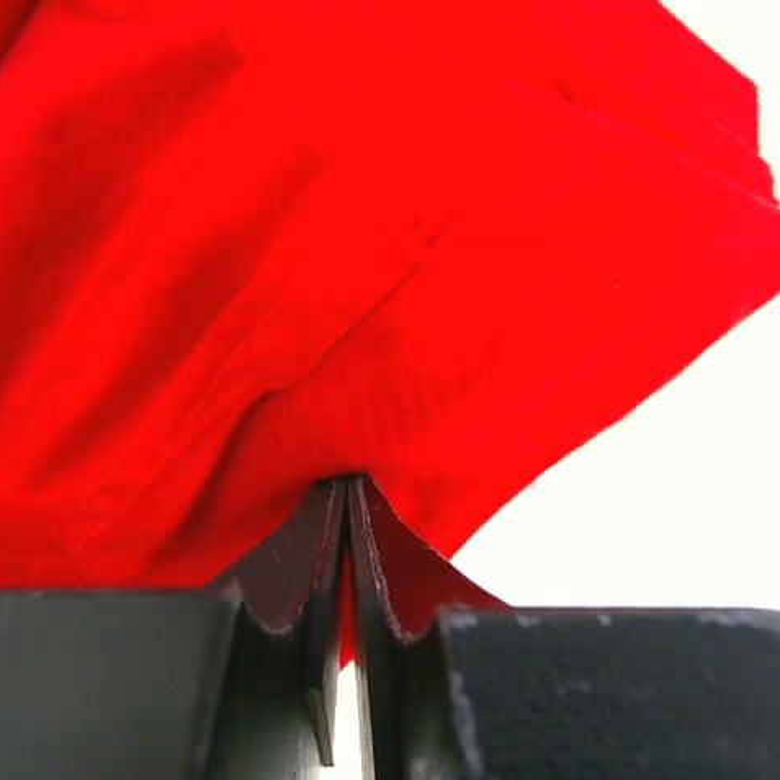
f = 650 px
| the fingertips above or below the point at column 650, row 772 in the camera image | Above. |
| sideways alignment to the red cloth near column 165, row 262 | 3cm to the left. |
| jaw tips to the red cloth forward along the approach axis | 2cm. |
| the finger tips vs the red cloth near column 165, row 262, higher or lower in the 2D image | Lower. |
